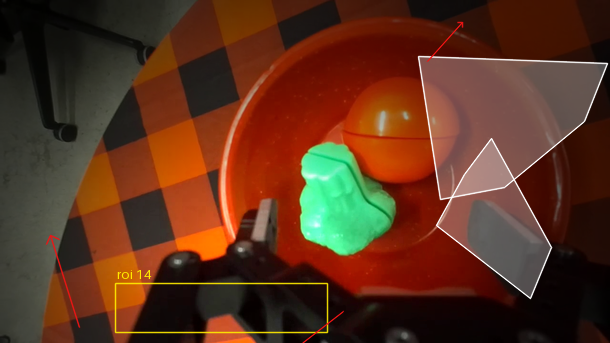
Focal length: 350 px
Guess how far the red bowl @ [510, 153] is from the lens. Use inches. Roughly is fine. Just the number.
7
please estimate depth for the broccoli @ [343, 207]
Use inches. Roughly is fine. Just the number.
7
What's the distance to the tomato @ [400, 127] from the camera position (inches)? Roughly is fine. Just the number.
7
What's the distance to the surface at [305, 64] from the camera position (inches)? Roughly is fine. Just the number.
7
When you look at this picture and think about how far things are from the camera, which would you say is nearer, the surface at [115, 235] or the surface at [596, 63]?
surface at [596, 63]
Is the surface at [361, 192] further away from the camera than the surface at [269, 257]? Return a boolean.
True
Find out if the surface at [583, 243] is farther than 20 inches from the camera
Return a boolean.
False
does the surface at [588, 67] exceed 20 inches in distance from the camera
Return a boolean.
False
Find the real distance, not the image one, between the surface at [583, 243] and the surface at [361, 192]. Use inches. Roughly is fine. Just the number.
5
